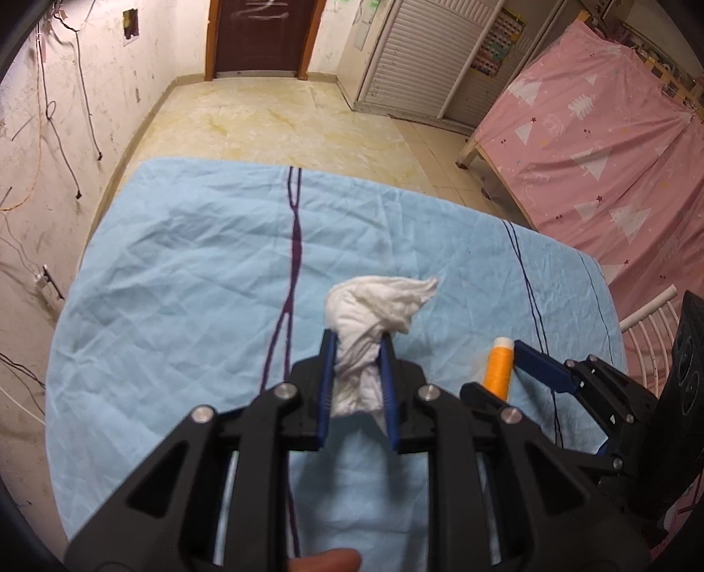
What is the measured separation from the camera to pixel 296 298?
0.145 m

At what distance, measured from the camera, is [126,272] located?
0.115 metres

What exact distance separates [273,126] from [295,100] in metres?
0.452

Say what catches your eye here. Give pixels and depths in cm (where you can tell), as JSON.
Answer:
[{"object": "pink-covered bed", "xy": [593, 154]}, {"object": "crumpled white tissue", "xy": [383, 295], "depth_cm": 11.7}, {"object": "light blue cloth", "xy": [175, 263], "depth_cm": 12.9}, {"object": "spool", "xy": [497, 369], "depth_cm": 14.5}]

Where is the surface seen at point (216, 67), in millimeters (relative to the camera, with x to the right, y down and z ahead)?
(-1169, -1765, 1528)

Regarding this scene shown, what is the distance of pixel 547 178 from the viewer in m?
1.146

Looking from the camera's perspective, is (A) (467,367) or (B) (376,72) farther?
(B) (376,72)

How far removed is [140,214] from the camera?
5.23 inches

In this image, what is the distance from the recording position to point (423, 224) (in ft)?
0.659

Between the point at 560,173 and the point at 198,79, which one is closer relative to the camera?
the point at 560,173

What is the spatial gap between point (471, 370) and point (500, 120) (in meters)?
1.784

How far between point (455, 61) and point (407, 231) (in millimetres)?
2137

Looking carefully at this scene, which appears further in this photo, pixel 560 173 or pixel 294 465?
pixel 560 173

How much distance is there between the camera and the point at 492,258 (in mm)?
210

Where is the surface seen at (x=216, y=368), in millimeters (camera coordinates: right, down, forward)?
(-68, 44, 114)

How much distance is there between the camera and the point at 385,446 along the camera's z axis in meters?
0.118

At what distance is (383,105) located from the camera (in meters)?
1.764

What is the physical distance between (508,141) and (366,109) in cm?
105.9
